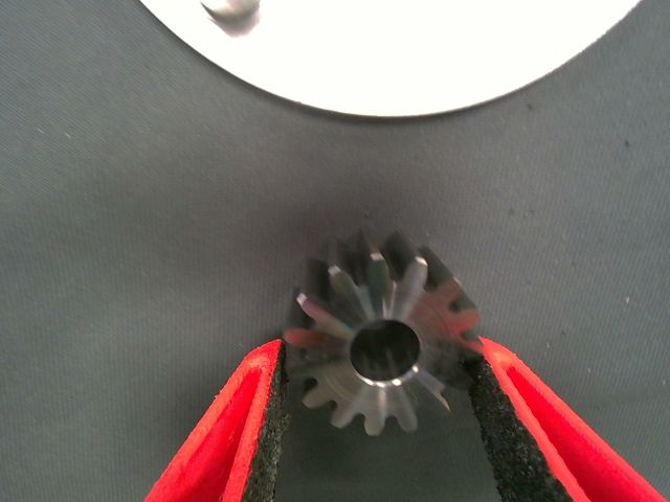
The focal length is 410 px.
1. What depth does the camera see the dark planetary gear located at <382, 335> at? Give it in centimeters.
Somewhere near 8.7cm.
2. Would you say pixel <415, 485> sits under 20cm away from the camera?
yes
3. From the camera, how far is pixel <333, 291>? Give it in centimeters.
Somewhere near 8.2cm.
